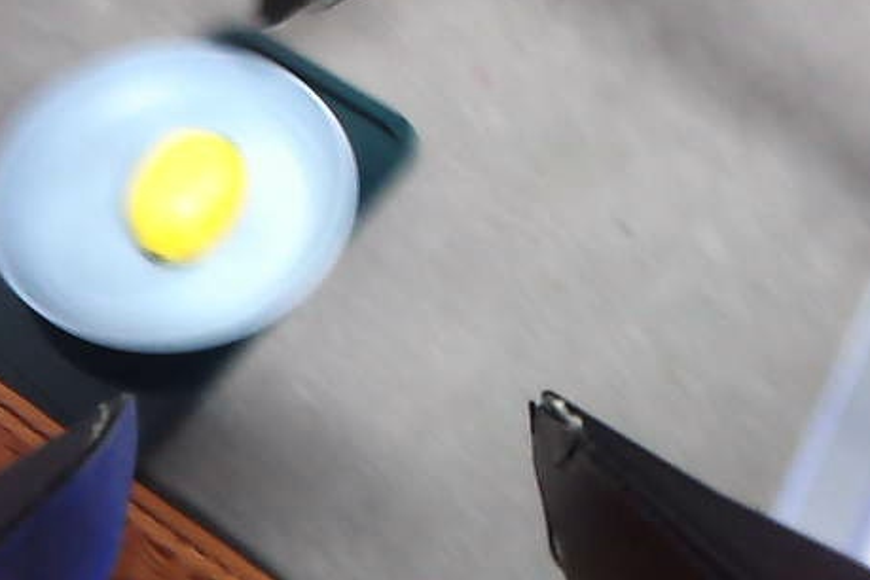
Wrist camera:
In the image, is the lemon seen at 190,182 down or up with respect to the black tray seen at 63,372?
Answer:
up
Which side of the image should the black tray seen at 63,372 move toward to become horizontally centred?
Answer:
right
To place the lemon at the horizontal centre of the image, should we move it left or right?
Answer:
right
Does the lemon measure less than 3 centimetres in width? Return a boolean.
Answer:
false
